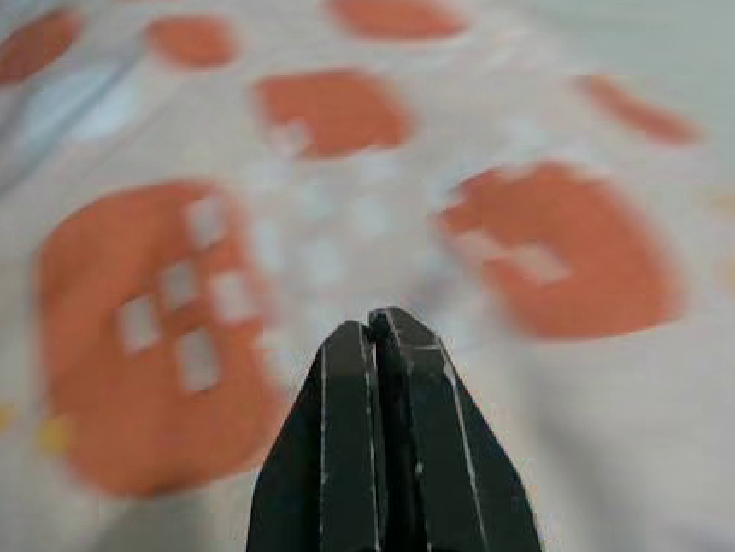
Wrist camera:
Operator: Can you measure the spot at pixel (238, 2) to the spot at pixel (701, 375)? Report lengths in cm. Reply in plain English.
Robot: The direct distance between the spot at pixel (238, 2) and the spot at pixel (701, 375) works out to 23.5 cm.
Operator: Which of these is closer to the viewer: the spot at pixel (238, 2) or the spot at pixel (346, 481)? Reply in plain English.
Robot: Between the spot at pixel (238, 2) and the spot at pixel (346, 481), the one more in the foreground is the spot at pixel (346, 481).
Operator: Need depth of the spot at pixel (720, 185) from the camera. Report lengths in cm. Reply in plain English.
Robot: Relative to the camera, the spot at pixel (720, 185) sits at a depth of 23.6 cm.
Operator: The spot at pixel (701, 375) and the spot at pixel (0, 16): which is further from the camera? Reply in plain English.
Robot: Comparing how far the spot at pixel (701, 375) and the spot at pixel (0, 16) are from the camera, the farther is the spot at pixel (0, 16).
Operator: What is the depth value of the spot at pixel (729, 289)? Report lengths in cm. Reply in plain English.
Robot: The spot at pixel (729, 289) has a depth from the camera of 19.6 cm.
